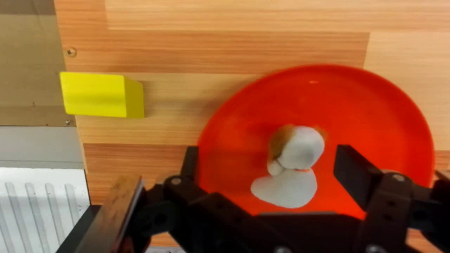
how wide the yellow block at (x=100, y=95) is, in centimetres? 3.0cm
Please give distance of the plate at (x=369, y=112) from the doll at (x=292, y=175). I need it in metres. 0.081m
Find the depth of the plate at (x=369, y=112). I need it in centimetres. 20.5cm
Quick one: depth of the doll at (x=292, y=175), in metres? 0.196m
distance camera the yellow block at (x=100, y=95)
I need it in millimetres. 181mm
